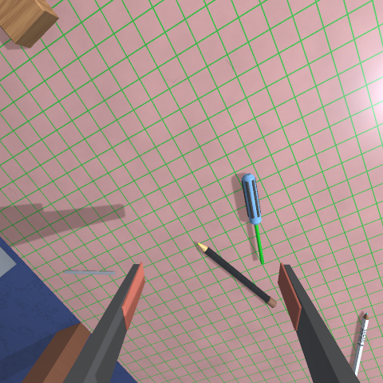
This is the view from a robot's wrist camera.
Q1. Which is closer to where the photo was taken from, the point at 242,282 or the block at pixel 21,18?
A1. the block at pixel 21,18

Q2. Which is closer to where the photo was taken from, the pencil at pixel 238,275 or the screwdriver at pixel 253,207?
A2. the screwdriver

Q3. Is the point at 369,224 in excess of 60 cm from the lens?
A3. no

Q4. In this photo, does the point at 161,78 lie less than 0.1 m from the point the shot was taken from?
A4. no

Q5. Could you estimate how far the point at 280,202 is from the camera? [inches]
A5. approx. 9.5 in

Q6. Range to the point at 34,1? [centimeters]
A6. approx. 18.5 cm

